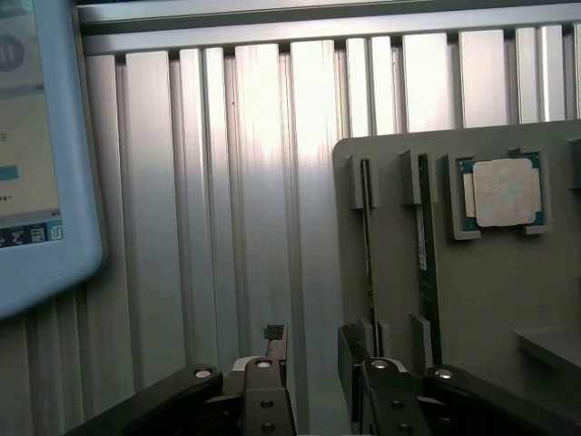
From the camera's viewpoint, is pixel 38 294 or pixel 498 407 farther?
pixel 38 294

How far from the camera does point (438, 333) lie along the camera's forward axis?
0.731ft

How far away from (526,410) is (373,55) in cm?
23.8

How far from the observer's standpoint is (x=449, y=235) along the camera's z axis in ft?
0.796

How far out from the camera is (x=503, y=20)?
0.825 ft

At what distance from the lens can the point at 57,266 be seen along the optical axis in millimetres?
225

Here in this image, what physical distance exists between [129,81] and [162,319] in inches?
6.89

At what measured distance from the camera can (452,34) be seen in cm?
25.4

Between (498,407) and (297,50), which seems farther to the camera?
(297,50)

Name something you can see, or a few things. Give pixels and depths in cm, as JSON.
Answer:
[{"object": "processor", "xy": [505, 193], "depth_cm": 23.1}, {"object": "ram", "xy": [425, 263], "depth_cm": 23.2}]

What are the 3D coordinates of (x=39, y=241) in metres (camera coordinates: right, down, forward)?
(-0.161, 0.012, 0.227)

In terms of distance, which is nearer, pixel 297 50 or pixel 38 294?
pixel 38 294

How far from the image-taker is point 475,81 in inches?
9.90

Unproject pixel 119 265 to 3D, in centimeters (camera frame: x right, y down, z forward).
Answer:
(-12.4, 3.1, 25.9)

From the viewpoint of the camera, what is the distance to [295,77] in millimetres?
256

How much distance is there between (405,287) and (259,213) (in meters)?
0.114

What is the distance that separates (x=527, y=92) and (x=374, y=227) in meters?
0.146

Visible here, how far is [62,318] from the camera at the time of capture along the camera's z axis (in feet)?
0.858
